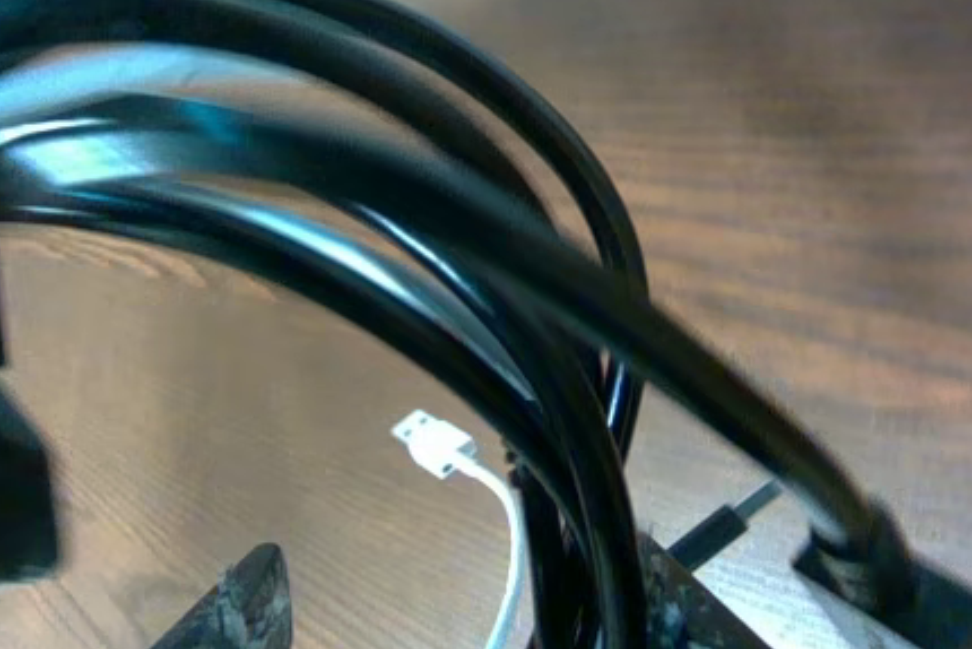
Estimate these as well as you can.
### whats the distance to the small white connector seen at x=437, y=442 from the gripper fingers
243 mm.

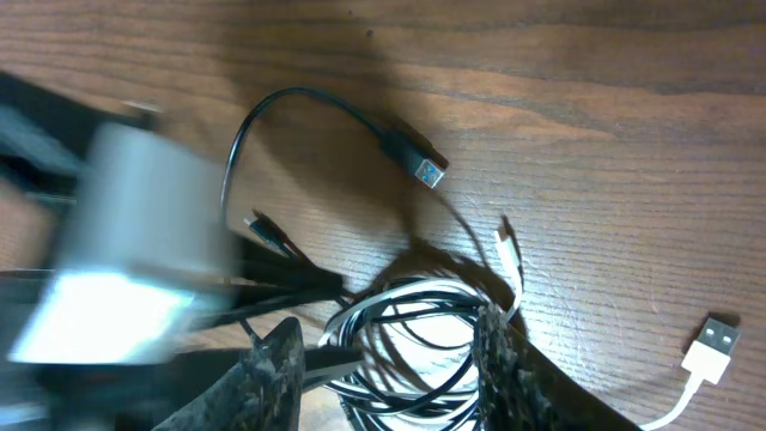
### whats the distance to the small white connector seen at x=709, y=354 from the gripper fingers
179 mm.

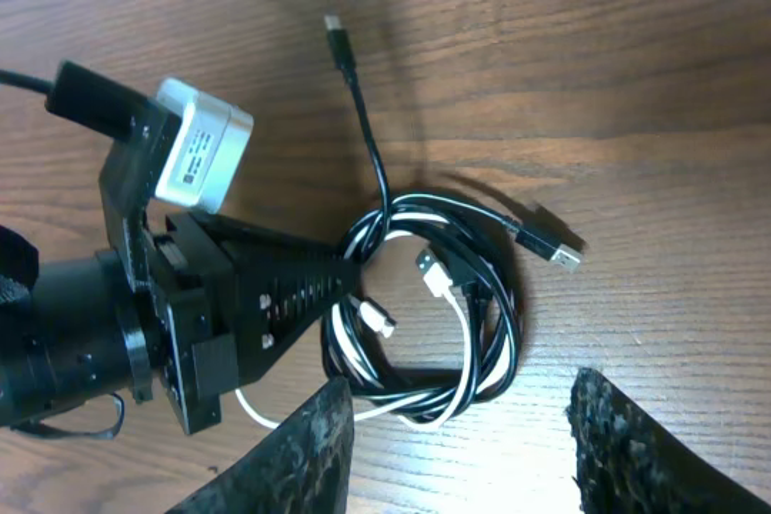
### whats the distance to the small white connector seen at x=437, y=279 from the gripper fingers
155 mm.

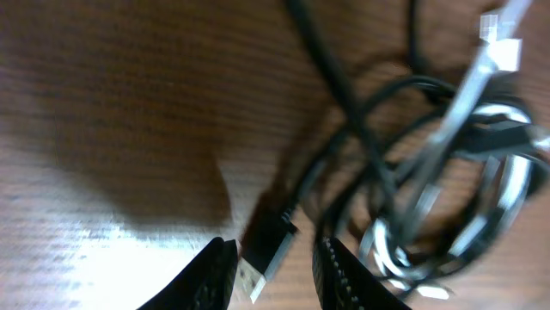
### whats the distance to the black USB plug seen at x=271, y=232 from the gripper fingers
12 mm.

